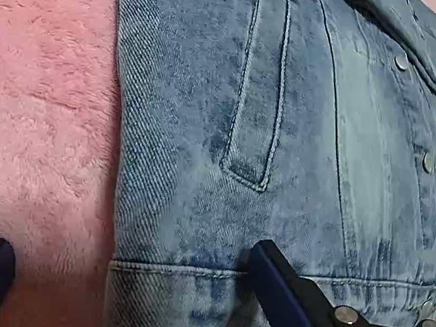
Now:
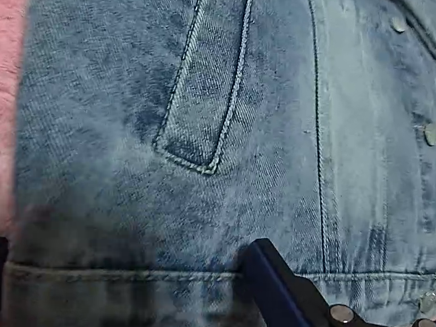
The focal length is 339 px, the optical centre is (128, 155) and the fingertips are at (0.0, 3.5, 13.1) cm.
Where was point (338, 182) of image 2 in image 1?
[354, 202]
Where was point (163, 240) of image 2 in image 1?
[230, 245]
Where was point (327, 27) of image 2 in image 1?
[344, 67]
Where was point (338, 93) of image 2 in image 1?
[353, 126]
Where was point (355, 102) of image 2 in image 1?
[366, 134]
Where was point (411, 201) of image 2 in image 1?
[412, 221]
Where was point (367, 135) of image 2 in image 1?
[376, 162]
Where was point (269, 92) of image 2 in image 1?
[302, 124]
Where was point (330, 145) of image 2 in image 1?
[347, 171]
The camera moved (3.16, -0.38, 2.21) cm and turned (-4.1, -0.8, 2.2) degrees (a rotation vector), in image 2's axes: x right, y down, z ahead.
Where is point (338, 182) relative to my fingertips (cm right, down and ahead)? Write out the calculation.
Same point in image 1: (354, 202)
Lens distortion: too large to triangulate
Estimated depth ≈ 14.3 cm
Right of the camera ≈ 10.3 cm
Down from the camera ≈ 1.3 cm
From the fingertips = (right, down, depth) - fingertips = (10.3, 1.3, 14.3) - (0.0, 3.5, 13.1) = (10.3, -2.2, 1.2) cm
Between the fingers? no
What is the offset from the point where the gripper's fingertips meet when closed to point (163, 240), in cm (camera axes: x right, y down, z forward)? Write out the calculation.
Same point in image 1: (230, 245)
Lens distortion: small
With the camera's turn undone = (230, 245) rotated by (4.1, 0.8, -2.2) degrees = (236, 216)
Shift in x = 236 - 163 = 73 px
Pixels from centre = 236 - 128 = 108 px
Depth = (focal length · move right - pixels from centre · move ahead) / shift = (339 · 3.16 - 108 · 2.21) / 73 = (1071.24 - 238.68) / 73 = 832.56 / 73 = 11.4 cm
Right of the camera = (x - centre x) · depth / focal length = (163 - 128) · 11.4 / 339 = 1.2 cm
Down from the camera = (y - centre y) · depth / focal length = (240 - 155) · 11.4 / 339 = 2.9 cm
From the fingertips = (right, down, depth) - fingertips = (1.2, 2.9, 11.4) - (0.0, 3.5, 13.1) = (1.2, -0.6, -1.7) cm
Between the fingers? yes
